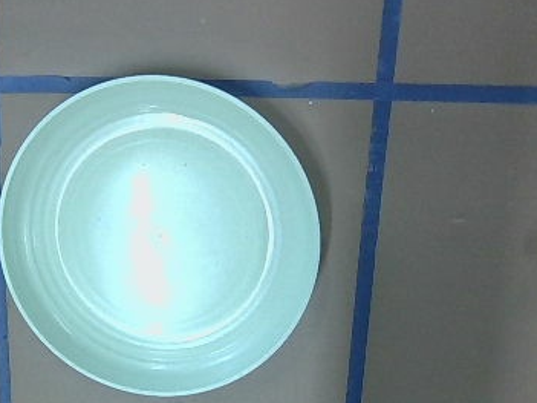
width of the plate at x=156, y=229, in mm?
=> I'd estimate 196 mm.
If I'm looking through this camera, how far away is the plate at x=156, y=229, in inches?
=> 17.6 in.
